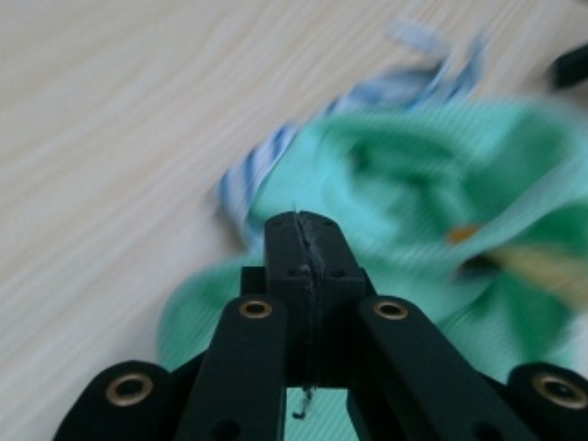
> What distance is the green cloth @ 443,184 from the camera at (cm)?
It's roughly 19.7 cm from the lens.
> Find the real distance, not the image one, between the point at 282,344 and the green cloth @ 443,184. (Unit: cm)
Around 15.7 cm, point to point.
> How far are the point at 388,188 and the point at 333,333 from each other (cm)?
Just about 13.2 cm.
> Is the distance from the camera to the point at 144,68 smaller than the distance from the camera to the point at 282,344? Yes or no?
No.
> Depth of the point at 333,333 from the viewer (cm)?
Its depth is about 8.0 cm.
